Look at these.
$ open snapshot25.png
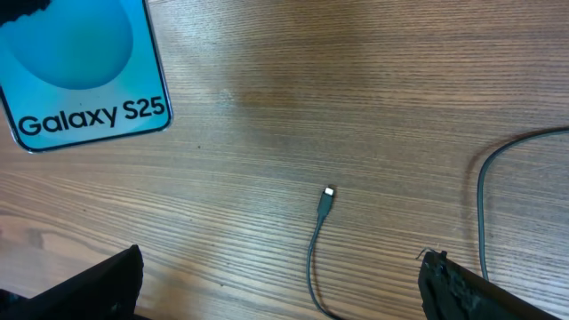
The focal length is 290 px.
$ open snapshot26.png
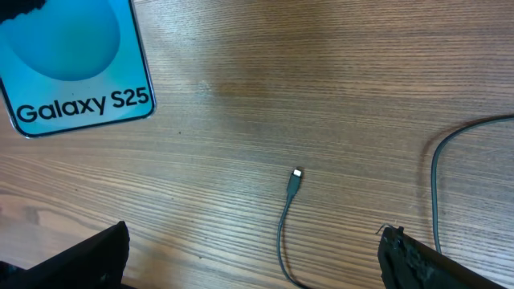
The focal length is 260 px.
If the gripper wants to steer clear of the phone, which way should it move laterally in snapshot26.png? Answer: right
